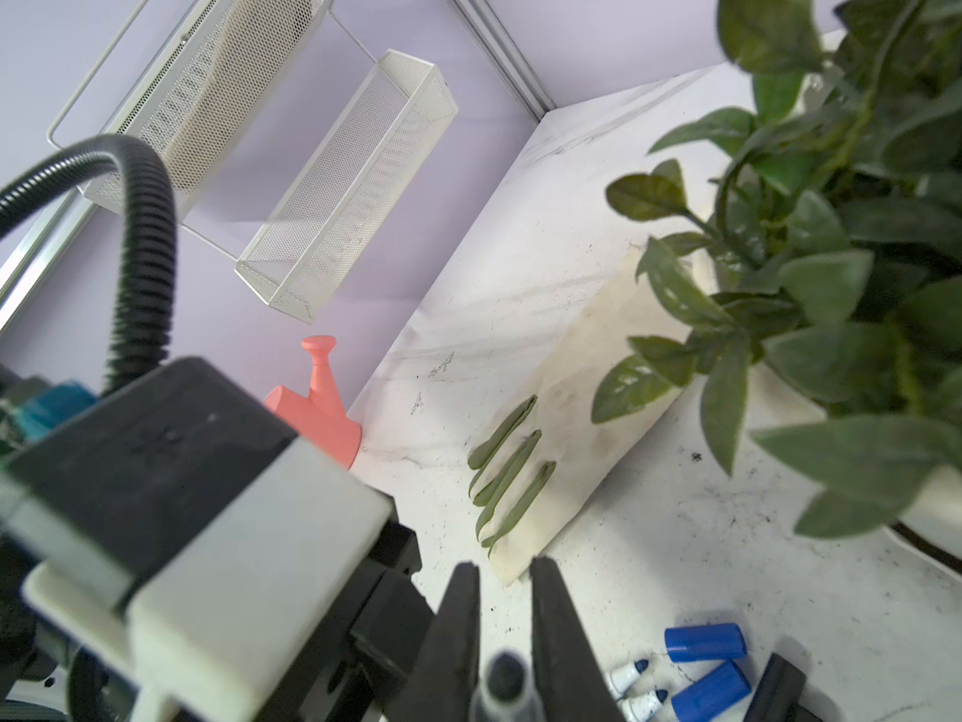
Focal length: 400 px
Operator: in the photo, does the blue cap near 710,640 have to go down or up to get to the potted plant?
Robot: up
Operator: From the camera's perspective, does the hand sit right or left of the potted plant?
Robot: left
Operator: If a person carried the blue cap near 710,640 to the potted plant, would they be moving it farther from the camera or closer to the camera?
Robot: closer
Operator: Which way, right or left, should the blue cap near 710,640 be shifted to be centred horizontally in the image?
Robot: left
